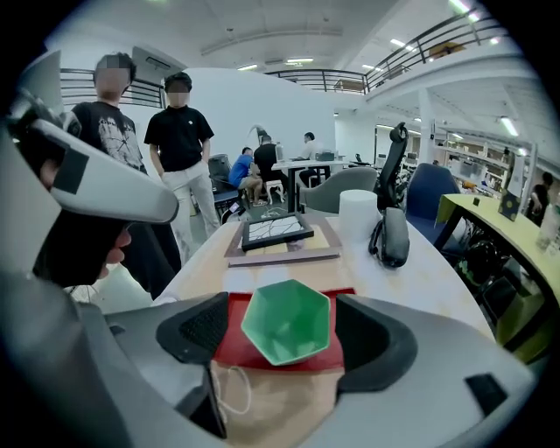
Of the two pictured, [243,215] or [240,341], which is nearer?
[240,341]

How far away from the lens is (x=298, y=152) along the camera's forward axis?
97.62 inches

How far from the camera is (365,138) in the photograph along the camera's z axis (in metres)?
3.675

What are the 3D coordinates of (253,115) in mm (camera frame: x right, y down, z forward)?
(-514, -2221, 2076)

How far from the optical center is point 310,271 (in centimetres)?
23.3

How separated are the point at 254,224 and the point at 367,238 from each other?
0.282 meters

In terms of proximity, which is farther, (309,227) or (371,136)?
(371,136)

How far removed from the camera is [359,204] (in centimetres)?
24.5

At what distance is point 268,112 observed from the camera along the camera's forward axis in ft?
6.829

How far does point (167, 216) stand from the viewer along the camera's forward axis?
7.0 centimetres

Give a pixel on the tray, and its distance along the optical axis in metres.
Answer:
(229,343), 0.135 metres

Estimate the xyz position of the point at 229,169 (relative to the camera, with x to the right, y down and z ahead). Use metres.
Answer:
(-0.896, -1.072, 2.164)

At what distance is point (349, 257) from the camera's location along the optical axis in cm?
24.6

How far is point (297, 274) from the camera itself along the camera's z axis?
233 mm

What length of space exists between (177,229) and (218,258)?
801 millimetres

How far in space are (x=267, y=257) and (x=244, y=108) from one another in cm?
303.8

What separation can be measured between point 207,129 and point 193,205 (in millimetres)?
2139

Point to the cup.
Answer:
[285, 315]

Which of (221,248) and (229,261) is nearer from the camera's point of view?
(229,261)
